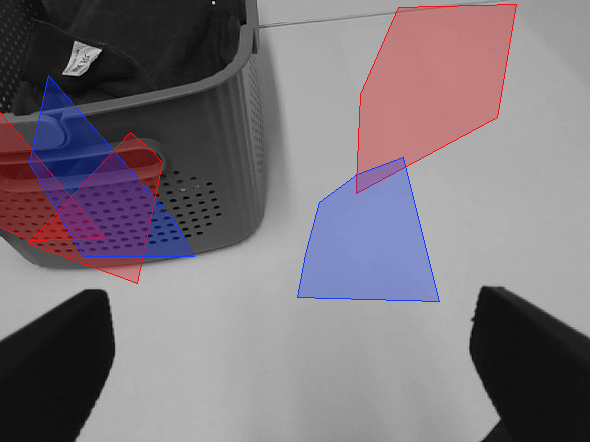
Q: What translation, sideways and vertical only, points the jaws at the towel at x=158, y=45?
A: 13.4 centimeters to the left and 5.5 centimeters up.
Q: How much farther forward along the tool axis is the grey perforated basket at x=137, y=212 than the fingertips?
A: 23.6 centimeters.
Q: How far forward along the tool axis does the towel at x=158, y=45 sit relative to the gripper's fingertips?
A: 39.8 centimeters.
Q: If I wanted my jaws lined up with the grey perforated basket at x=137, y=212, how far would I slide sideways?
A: 12.0 centimeters to the left.
